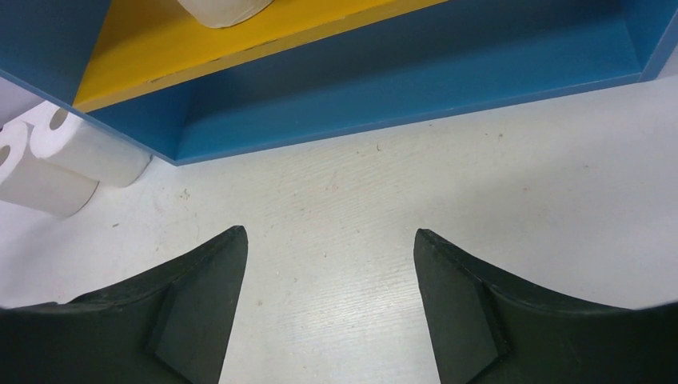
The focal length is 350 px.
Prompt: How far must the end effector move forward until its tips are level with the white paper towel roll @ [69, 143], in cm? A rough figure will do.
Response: 23cm.

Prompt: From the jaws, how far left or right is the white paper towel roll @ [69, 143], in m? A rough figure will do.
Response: Left by 0.32m.

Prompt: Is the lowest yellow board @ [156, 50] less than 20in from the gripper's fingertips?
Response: Yes.

